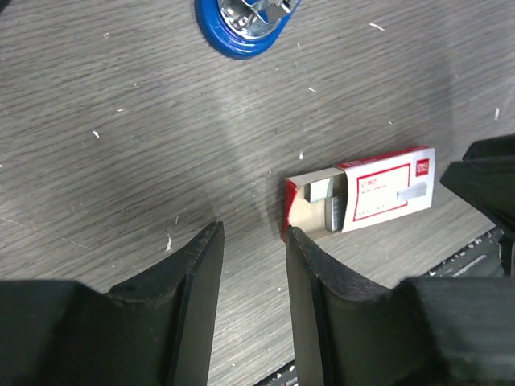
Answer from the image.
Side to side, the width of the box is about 38 mm.
